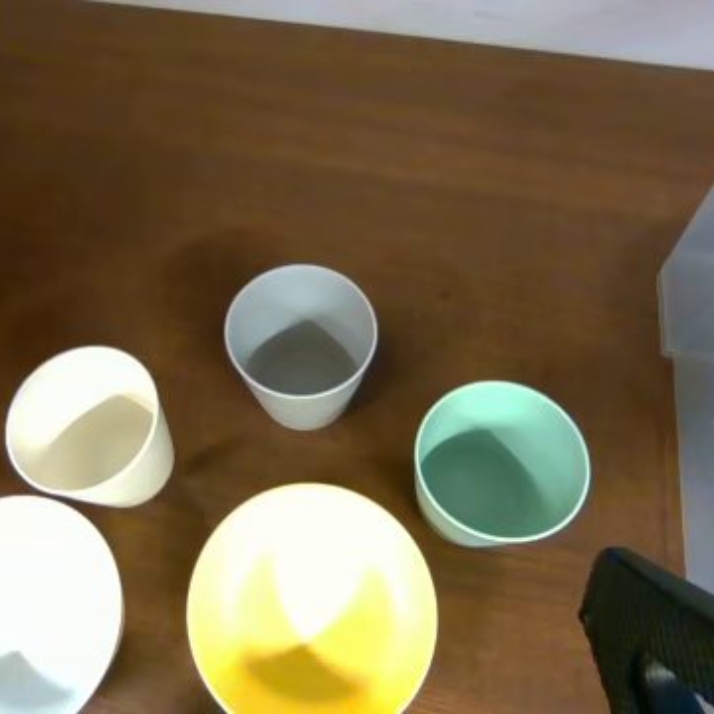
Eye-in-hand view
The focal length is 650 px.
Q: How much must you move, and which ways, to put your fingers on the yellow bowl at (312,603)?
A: Right: 0.6 in / down: 8.0 in / forward: 7.4 in
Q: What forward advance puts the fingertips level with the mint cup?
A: 9.3 in
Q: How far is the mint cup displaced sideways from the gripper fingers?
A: Right: 4.9 in
